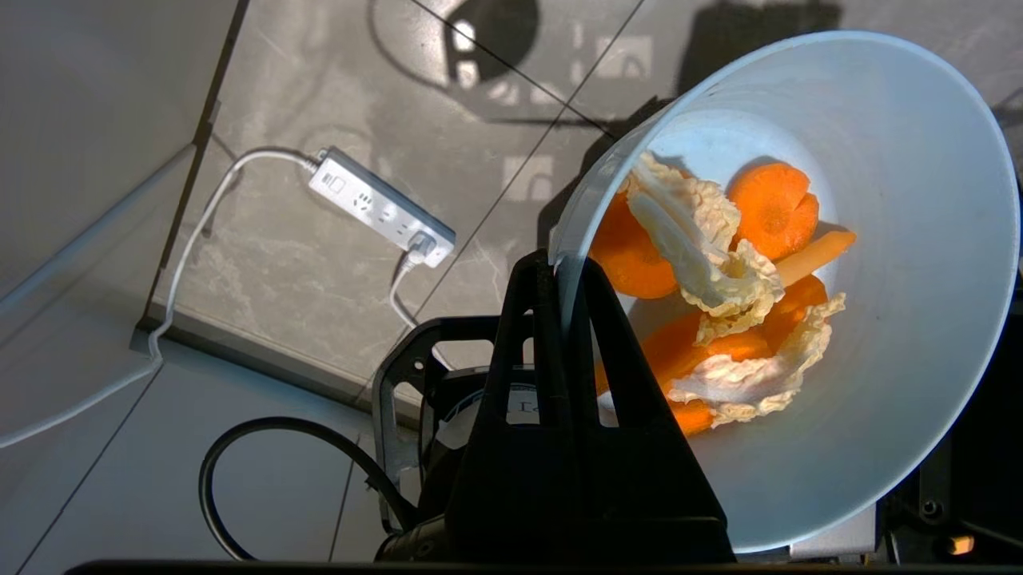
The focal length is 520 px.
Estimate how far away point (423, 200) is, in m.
0.737
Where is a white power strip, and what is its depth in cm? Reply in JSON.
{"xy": [342, 182], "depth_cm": 68.1}
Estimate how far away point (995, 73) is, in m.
0.655
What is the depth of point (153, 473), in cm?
65.9
